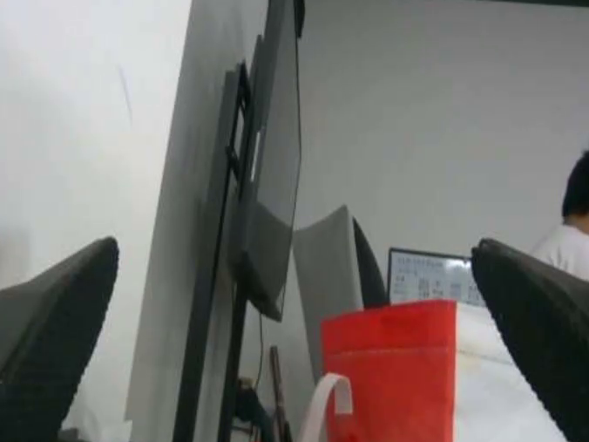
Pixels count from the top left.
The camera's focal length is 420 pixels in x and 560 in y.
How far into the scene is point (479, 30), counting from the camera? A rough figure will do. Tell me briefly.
The photo places point (479, 30) at a depth of 345 cm.

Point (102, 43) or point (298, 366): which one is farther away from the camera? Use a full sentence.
As for point (102, 43) and point (298, 366), the farther away is point (298, 366).

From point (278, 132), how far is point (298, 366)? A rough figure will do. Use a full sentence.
A straight line from point (278, 132) to point (298, 366) would be 201 cm long.

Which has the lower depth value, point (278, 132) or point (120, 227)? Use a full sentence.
Looking at point (278, 132) and point (120, 227), the camera sits closer to point (120, 227).

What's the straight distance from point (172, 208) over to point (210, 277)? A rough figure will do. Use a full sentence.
A string stretched from point (172, 208) to point (210, 277) would measure 16 cm.

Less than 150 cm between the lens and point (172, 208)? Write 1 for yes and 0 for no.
1

